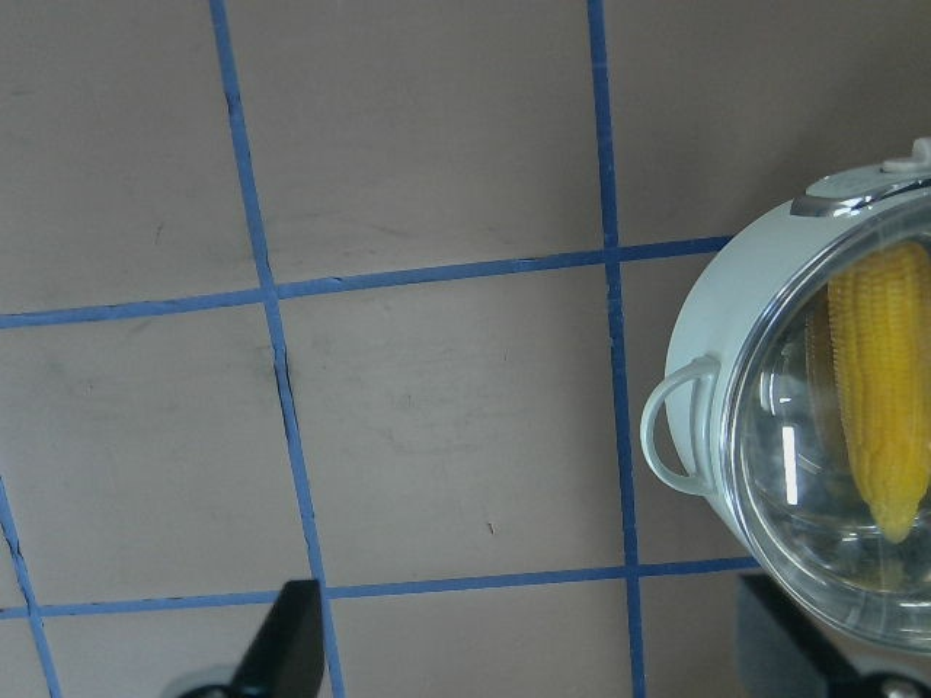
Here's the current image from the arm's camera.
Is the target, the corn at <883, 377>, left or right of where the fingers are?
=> Right for the corn at <883, 377>.
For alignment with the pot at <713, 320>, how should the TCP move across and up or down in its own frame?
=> You'd move 12.3 centimetres to the right and 5.2 centimetres up.
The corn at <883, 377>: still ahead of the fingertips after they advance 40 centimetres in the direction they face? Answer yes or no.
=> no
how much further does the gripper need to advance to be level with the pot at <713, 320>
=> Approx. 21.9 centimetres.
